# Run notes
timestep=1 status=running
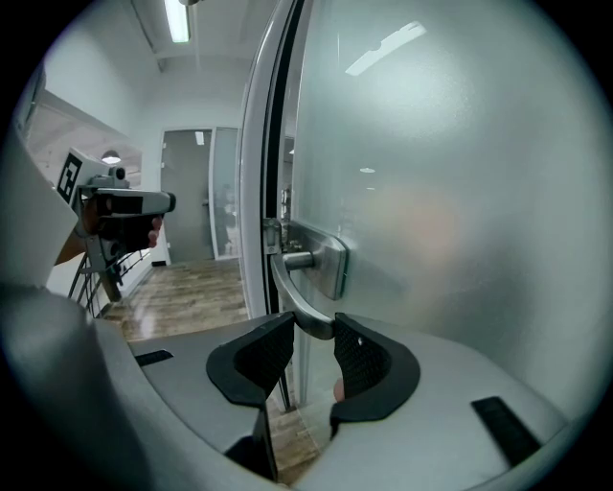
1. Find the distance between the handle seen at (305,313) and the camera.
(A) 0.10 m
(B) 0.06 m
A
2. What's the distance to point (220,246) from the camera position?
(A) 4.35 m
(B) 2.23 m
B
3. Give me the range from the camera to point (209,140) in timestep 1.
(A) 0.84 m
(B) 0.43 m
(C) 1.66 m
C
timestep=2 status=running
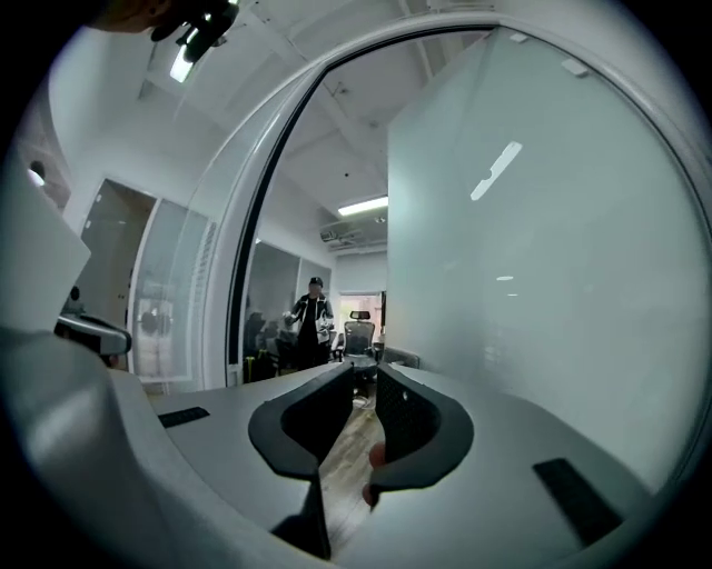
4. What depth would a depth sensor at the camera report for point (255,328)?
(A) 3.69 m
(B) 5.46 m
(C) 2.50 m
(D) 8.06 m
C
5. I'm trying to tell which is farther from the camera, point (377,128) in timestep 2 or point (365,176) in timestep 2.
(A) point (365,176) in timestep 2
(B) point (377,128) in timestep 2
A
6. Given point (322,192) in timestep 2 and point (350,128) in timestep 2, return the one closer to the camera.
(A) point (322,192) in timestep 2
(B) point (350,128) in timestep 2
B
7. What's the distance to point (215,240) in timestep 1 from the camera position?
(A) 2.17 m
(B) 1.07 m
A
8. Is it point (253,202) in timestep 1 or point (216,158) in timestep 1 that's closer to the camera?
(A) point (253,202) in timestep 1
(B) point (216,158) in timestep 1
A
